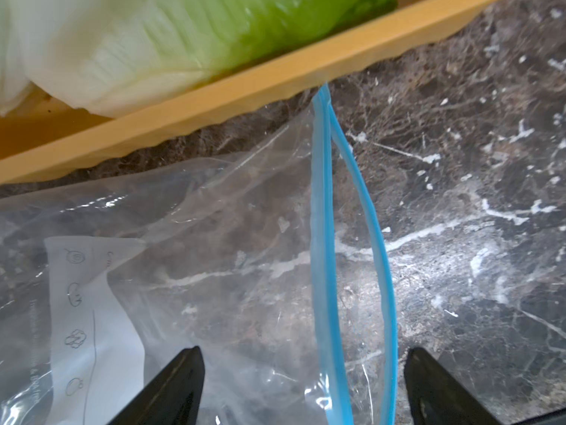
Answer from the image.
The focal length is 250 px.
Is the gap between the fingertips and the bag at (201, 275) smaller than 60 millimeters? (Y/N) N.
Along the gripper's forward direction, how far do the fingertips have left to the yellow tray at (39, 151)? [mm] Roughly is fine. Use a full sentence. The approach-axis offset between the TCP and the yellow tray is 43 millimeters.
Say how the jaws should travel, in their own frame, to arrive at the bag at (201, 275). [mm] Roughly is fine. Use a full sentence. In the gripper's frame, the offset from the fingertips to the bag at (201, 275) is 73 millimeters to the left, 29 millimeters down and 84 millimeters forward.
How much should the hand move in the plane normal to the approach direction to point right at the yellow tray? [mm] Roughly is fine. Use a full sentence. Along its own axes, the gripper should go toward the yellow tray by 109 millimeters to the left and 65 millimeters up.
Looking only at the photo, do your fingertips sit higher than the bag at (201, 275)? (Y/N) N.
